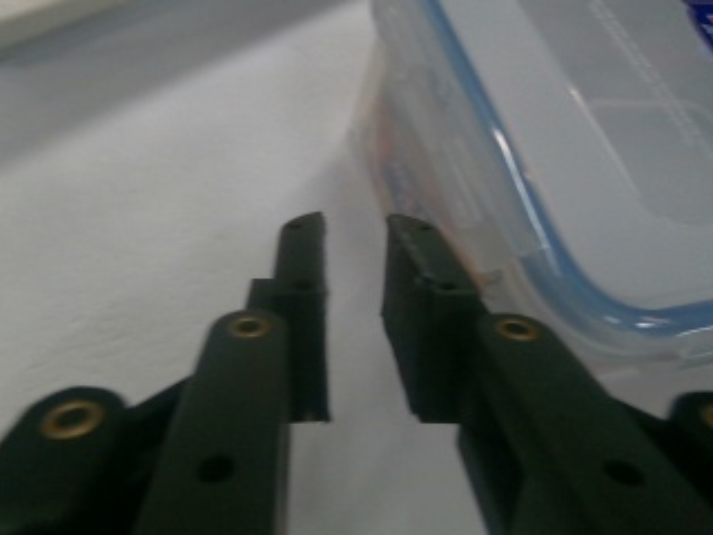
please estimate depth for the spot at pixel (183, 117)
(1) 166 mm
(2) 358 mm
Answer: (1)
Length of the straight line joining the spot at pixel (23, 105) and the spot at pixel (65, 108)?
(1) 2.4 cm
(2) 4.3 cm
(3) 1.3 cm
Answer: (3)
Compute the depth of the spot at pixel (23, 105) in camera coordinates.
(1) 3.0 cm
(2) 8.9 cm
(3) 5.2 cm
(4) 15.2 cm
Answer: (4)
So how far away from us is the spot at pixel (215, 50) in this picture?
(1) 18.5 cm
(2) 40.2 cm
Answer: (1)
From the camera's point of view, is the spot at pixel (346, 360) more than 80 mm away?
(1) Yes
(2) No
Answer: (1)
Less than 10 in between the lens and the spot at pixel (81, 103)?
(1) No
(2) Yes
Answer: (2)
